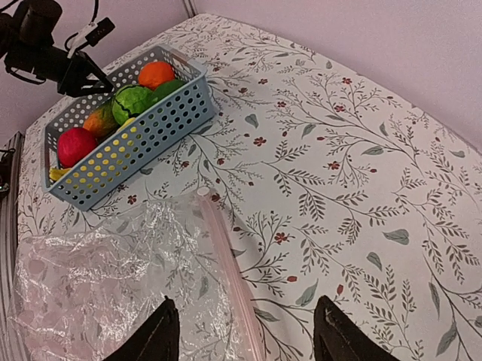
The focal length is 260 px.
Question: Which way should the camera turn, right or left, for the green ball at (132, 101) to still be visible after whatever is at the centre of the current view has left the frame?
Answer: left

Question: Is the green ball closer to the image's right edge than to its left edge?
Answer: no

